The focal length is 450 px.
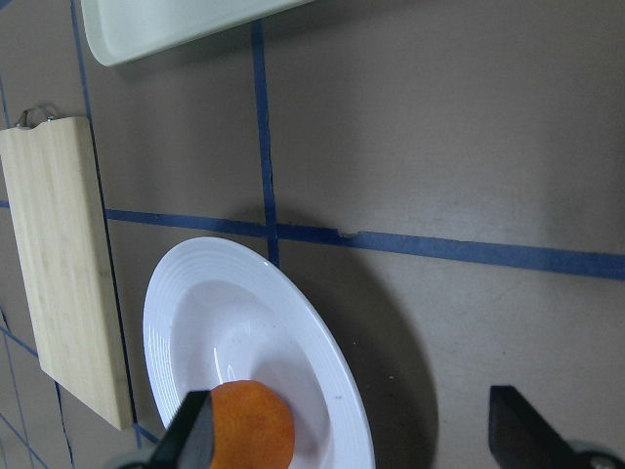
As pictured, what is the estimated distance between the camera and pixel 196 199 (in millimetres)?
339

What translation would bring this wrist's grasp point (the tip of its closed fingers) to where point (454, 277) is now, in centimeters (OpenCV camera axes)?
(5.4, -3.8, 5.5)

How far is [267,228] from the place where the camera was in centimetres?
29.3

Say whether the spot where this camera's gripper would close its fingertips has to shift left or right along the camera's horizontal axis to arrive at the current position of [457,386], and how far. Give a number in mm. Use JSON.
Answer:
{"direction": "right", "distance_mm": 58}

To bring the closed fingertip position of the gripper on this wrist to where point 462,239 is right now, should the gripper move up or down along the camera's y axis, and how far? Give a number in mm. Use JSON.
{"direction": "up", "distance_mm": 56}

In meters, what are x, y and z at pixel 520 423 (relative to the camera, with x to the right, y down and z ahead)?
(0.055, 0.053, 0.123)

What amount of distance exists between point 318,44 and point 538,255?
0.499 ft

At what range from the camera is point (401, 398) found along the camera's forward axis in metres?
0.247

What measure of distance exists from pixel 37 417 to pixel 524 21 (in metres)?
0.885

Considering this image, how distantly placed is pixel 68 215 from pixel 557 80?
0.456 m

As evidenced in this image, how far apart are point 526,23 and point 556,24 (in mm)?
11

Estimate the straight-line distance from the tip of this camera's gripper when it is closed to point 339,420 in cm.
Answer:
8.5

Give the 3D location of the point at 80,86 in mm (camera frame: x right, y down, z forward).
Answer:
(-224, -136, 424)

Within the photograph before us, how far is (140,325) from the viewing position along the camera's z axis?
1.441ft

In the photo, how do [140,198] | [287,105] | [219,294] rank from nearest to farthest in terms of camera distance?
[287,105] < [219,294] < [140,198]

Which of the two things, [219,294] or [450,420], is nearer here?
[450,420]

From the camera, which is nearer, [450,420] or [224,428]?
[450,420]

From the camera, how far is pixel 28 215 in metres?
0.545

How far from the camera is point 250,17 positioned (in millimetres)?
259

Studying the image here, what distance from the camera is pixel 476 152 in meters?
0.198

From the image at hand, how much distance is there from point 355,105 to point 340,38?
0.035 metres

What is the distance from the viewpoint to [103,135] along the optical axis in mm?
415

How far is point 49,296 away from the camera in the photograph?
1.806 ft

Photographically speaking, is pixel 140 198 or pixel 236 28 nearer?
pixel 236 28

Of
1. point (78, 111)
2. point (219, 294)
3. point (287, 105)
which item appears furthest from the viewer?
point (78, 111)

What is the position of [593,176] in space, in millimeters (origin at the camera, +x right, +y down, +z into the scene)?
(104, -21, 171)

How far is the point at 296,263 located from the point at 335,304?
0.036 metres
